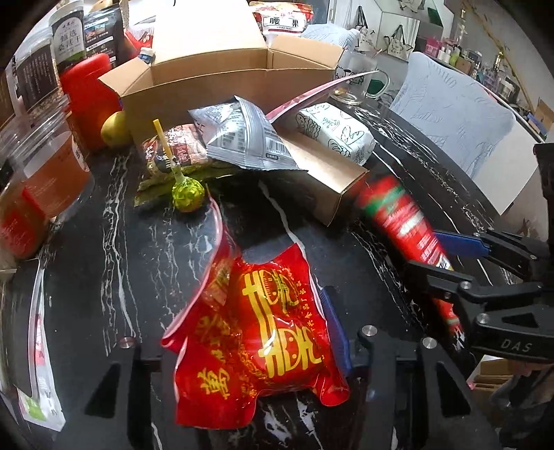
| measured depth of the white printed packet at x=338, y=133 | 7.2 inches |
| distant one of pixel x=110, y=127, pixel x=132, y=276 | pixel x=110, y=127 |
| green lollipop position in the image | x=188, y=196 |
| yellow fruit pixel | x=116, y=130 |
| small brown carton pixel | x=325, y=173 |
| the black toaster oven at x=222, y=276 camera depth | not in view |
